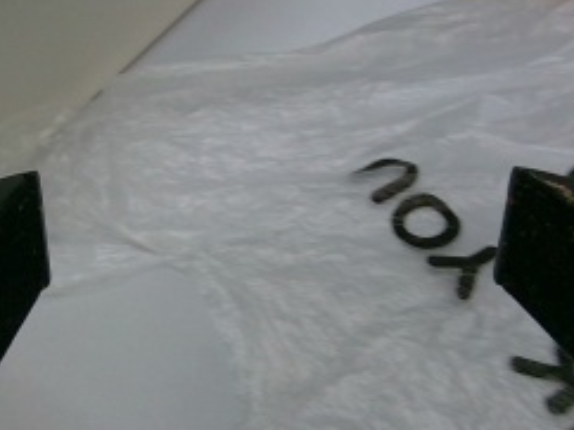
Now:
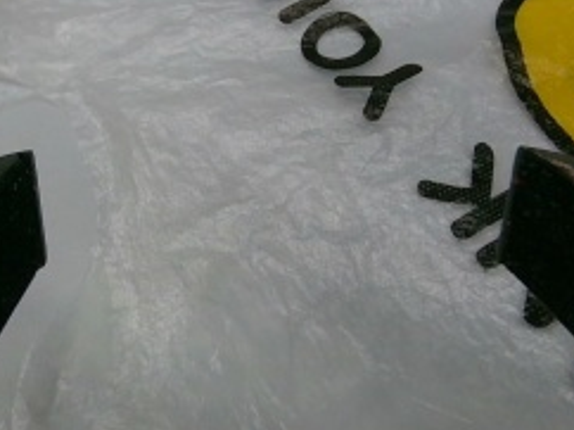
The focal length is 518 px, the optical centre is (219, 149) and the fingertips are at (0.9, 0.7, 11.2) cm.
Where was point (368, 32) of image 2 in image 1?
[448, 212]
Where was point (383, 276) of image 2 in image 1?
out of view
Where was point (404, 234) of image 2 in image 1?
[505, 407]
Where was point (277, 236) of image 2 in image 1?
[394, 406]
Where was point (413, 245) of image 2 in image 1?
[514, 419]
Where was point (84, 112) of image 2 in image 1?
[209, 281]
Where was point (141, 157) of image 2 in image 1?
[268, 328]
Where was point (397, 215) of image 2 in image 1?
[496, 389]
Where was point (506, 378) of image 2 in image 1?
out of view
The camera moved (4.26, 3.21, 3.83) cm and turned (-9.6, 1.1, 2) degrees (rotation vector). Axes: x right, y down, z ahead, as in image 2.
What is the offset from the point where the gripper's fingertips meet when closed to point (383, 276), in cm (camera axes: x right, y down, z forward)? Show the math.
Same point in image 1: out of view, so can't triangulate
Estimated depth: about 14.6 cm
Right of the camera = (x - centre x) * depth / focal length = (383 - 219) * 14.6 / 518 = 4.6 cm
Down from the camera = (y - centre y) * depth / focal length = (276 - 149) * 14.6 / 518 = 3.6 cm
From the fingertips = (right, down, depth) - fingertips = (4.6, 3.6, 14.6) - (0.9, 0.7, 11.2) = (3.7, 2.9, 3.4) cm
Between the fingers? no
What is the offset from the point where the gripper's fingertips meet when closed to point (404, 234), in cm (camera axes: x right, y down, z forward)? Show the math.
Same point in image 1: (505, 407)
Lens distortion: small
With the camera's turn undone = (505, 407) rotated by (9.6, -1.1, -2) degrees = (481, 295)
Disparity in x = 481 - 404 = 77 px
Pixels from centre = 481 - 219 = 262 px
Depth = (focal length * move right - pixels from centre * move ahead) / disparity = (518 * 4.26 - 262 * 3.83) / 77 = (2206.68 - 1003.46) / 77 = 1203.22 / 77 = 15.6 cm
Right of the camera = (x - centre x) * depth / focal length = (404 - 219) * 15.6 / 518 = 5.6 cm
Down from the camera = (y - centre y) * depth / focal length = (234 - 149) * 15.6 / 518 = 2.6 cm
From the fingertips = (right, down, depth) - fingertips = (5.6, 2.6, 15.6) - (0.9, 0.7, 11.2) = (4.7, 1.9, 4.4) cm
Between the fingers? no
